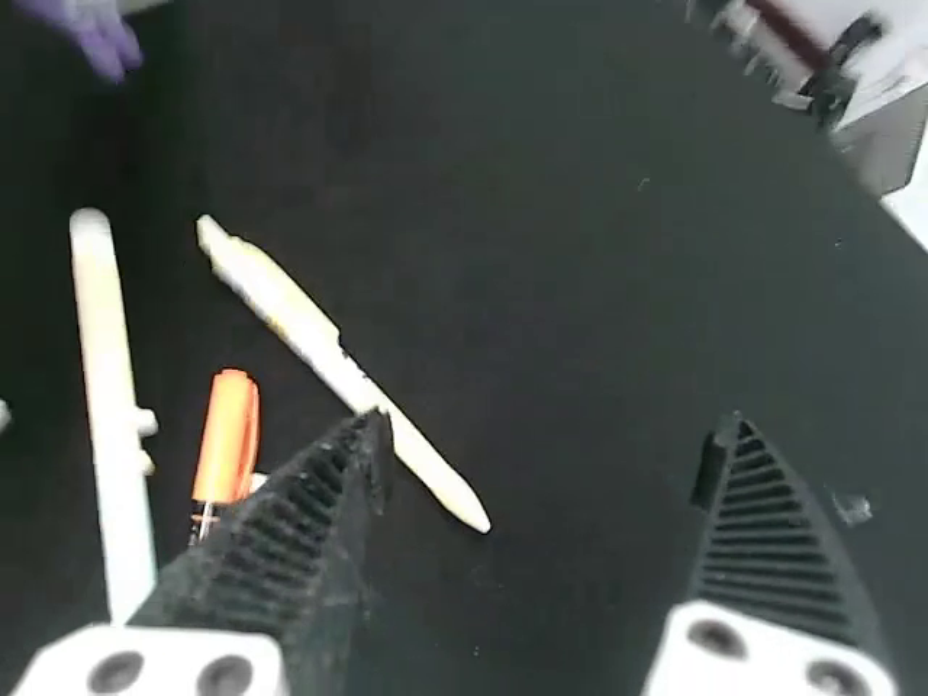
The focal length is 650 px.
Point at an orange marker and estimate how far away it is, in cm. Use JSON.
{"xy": [224, 444], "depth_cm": 21.1}
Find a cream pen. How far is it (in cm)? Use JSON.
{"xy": [335, 363], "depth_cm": 23.4}
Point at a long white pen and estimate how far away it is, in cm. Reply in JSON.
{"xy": [109, 390], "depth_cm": 20.4}
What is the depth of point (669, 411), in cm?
28.0
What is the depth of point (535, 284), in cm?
27.2
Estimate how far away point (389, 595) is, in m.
0.226
